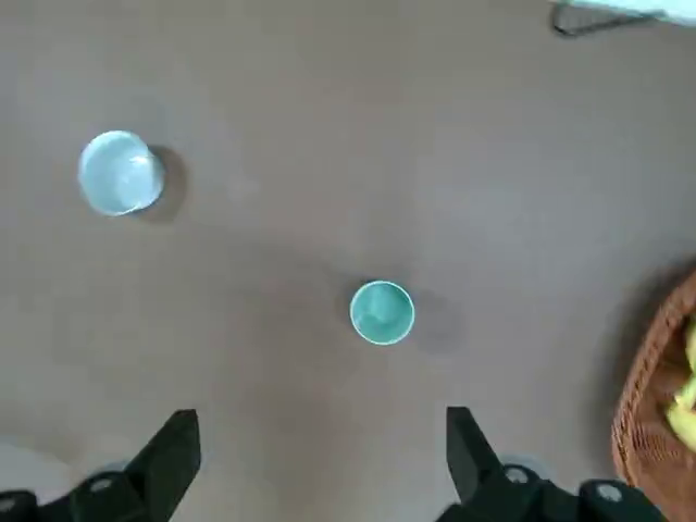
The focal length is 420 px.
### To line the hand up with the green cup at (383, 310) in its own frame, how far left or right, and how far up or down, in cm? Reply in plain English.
In the end effector's frame, pointing the fingers straight at the green cup at (383, 310) calls for a shift of 5 centimeters to the right and 6 centimeters down.

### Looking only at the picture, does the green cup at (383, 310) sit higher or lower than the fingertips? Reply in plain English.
In the picture, the green cup at (383, 310) appears higher than the fingertips.

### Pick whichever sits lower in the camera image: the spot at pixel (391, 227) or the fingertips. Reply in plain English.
In the camera image, the fingertips appear lower than the spot at pixel (391, 227).

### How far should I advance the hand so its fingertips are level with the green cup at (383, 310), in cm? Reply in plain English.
Projected onto the approach axis, the distance from the fingertips to the green cup at (383, 310) comes to 41 centimeters.

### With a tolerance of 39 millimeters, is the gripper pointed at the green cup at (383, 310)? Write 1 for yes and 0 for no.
0

